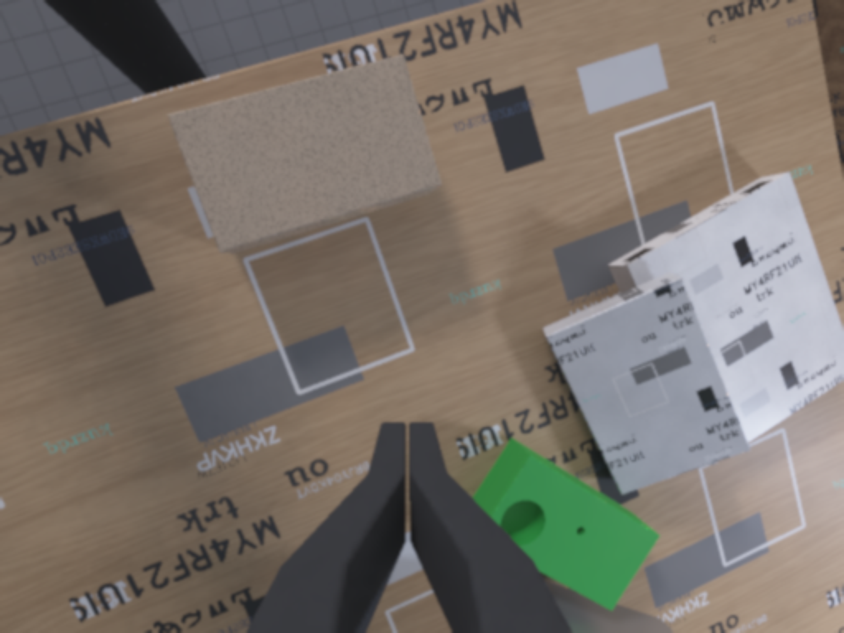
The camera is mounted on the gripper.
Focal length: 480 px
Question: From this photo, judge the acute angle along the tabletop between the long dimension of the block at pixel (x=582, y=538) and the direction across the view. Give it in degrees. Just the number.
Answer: 34

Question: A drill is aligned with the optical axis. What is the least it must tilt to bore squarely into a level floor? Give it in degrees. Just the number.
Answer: 13

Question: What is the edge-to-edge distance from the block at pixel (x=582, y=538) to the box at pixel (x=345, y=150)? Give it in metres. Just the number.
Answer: 0.142

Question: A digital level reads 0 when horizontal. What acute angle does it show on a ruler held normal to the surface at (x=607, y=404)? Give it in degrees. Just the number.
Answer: 70

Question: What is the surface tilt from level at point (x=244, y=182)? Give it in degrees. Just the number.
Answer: 0

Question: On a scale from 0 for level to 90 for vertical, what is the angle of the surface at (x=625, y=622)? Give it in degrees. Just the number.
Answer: 90

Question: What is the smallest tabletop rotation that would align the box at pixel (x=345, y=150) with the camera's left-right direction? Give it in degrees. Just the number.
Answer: 18

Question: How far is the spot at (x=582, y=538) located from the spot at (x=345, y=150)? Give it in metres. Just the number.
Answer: 0.230

